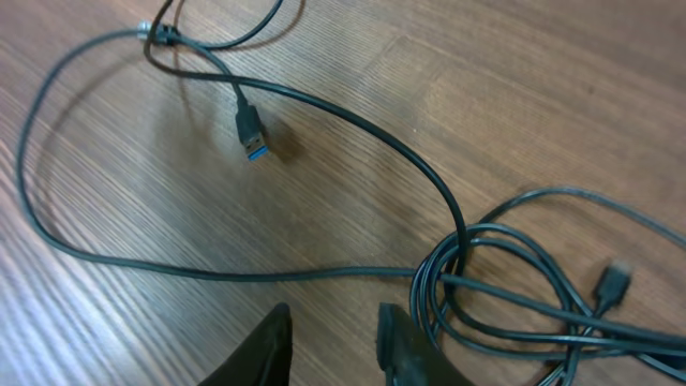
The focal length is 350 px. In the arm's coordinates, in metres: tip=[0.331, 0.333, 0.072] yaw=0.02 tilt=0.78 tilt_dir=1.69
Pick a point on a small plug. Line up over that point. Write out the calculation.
Small plug: pixel (249, 122)
Going straight down, the gripper lands at: (355, 319)
Gap right in the picture ~ -0.059 m
Gap up in the picture ~ 0.105 m
Picture right, in the arm's axes = (cos(yaw), sin(yaw)) = (cos(0.02), sin(0.02)) = (1.000, 0.020)
Picture up, in the arm's axes = (-sin(yaw), cos(yaw)) = (-0.020, 1.000)
Move = gap right * picture right + gap up * picture up = -0.059 * (1.000, 0.020) + 0.105 * (-0.020, 1.000) = (-0.061, 0.104) m
Goal = tip + move = (0.331, 0.333) + (-0.061, 0.104) = (0.270, 0.437) m
Distance to move = sqrt((-0.061)**2 + 0.104**2) = 0.121 m
Lined up before the move (within 0.02 m)? 0.121 >= 0.02, so no
